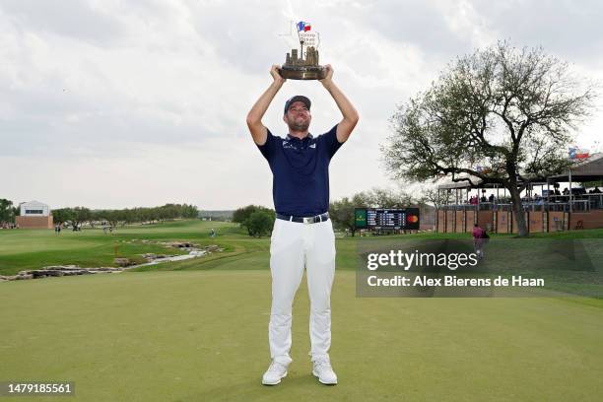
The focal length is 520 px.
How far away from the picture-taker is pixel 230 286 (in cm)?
1237

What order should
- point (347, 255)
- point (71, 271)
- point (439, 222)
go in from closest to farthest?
point (71, 271) → point (347, 255) → point (439, 222)

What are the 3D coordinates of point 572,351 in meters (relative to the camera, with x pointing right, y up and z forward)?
(3.14, -1.74, 5.96)

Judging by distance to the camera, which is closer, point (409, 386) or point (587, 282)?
point (409, 386)

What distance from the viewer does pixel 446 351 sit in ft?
19.3

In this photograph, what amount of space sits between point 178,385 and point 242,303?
4.78 m

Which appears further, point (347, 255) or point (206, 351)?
point (347, 255)

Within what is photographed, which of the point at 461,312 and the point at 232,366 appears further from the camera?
the point at 461,312

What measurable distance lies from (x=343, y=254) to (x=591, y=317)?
1161 inches

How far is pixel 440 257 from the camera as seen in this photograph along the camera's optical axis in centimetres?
1983

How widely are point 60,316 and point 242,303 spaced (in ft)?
9.93

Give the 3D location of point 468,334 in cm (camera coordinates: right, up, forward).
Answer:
(222, -177, 685)

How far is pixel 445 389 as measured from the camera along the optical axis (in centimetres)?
455

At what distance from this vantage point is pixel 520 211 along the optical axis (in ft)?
140

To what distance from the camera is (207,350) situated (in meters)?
5.93

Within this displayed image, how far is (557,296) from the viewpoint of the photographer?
1159 cm

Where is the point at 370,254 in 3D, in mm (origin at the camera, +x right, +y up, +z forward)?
(1679, -1298, 12469)

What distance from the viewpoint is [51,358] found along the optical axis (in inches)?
222

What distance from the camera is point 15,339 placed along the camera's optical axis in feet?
21.7

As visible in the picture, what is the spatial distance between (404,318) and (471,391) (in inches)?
133

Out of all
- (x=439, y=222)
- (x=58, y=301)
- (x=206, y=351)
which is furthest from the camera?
(x=439, y=222)

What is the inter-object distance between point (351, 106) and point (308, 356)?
286 cm

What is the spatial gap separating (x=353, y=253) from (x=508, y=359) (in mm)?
33167
